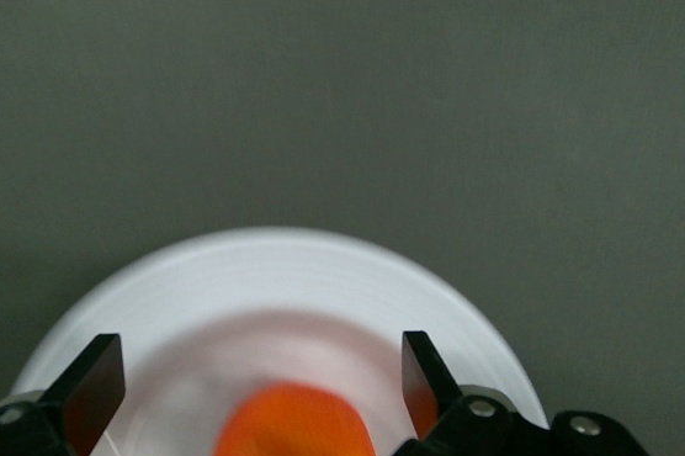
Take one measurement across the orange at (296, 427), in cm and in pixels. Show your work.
Physical size ≈ 6.2 cm
Opposite edges: (224, 427), (366, 427)
Apparent size = 366 - 224 = 142 px
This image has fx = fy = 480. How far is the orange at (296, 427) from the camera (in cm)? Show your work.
Distance = focal length · physical size / apparent size = 480 · 6.2 / 142 = 21.0 cm
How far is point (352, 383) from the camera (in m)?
0.21
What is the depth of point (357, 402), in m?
0.21
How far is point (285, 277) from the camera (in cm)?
19.0
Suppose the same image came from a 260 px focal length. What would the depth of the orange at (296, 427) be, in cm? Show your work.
Distance = focal length · physical size / apparent size = 260 · 6.2 / 142 = 11.4 cm
